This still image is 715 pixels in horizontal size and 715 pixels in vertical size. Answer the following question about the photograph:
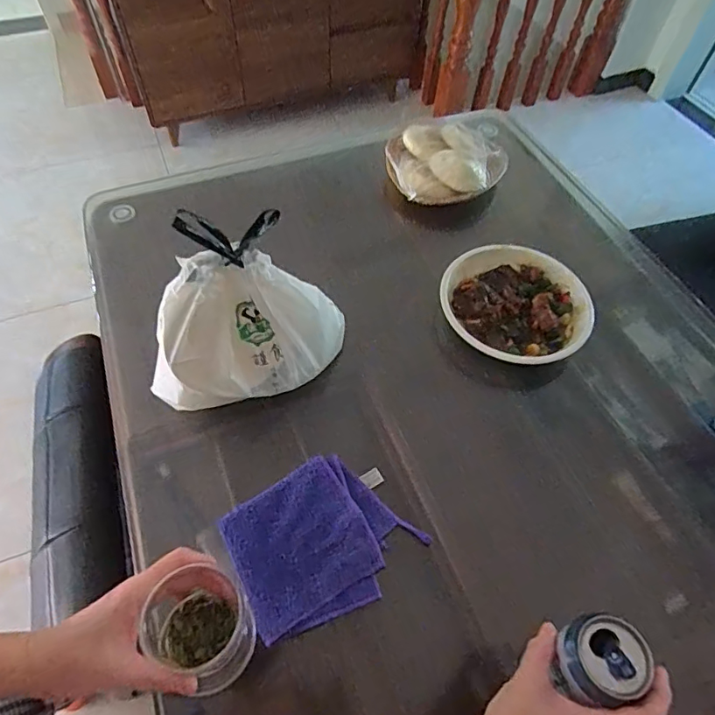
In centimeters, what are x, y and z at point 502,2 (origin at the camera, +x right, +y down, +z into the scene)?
(54.6, -133.6, 188.4)

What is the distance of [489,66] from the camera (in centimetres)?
208.3

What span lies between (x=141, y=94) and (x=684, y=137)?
2330mm

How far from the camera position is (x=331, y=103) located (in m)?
2.289

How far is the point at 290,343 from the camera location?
25.45 inches

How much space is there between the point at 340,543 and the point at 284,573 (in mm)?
69

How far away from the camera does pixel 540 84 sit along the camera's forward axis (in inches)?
87.10

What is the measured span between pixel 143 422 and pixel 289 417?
0.198m

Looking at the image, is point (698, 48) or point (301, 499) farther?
point (698, 48)

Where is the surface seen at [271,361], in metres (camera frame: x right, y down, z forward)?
(-0.109, 0.004, 0.643)

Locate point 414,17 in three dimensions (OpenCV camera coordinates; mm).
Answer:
(243, -1454, 2139)

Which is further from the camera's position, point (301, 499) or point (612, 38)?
point (612, 38)

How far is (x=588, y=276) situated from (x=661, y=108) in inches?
74.67

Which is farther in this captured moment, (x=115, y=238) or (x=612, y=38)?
(x=612, y=38)

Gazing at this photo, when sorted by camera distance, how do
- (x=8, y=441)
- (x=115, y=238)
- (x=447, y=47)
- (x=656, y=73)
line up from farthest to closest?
1. (x=656, y=73)
2. (x=447, y=47)
3. (x=8, y=441)
4. (x=115, y=238)

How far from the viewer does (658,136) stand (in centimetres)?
212.3

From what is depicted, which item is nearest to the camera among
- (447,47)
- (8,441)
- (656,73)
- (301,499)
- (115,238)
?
(301,499)

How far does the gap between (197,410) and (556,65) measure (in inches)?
89.20

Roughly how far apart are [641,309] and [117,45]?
2.383m

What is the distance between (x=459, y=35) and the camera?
1.939m

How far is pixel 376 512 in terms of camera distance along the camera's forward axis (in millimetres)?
608

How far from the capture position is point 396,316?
2.515ft

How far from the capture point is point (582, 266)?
881 mm
